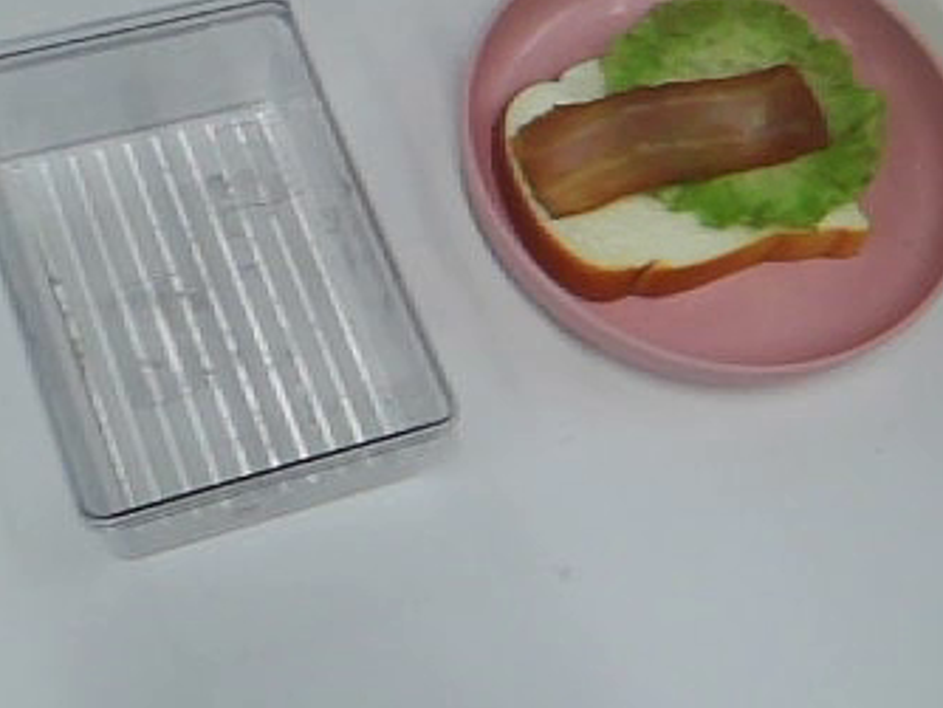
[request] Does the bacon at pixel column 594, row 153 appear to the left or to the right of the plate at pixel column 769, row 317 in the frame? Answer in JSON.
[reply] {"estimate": "left"}
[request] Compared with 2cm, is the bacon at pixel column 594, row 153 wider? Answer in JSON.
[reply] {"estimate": true}
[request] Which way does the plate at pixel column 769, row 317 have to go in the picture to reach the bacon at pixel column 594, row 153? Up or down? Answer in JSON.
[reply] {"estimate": "up"}
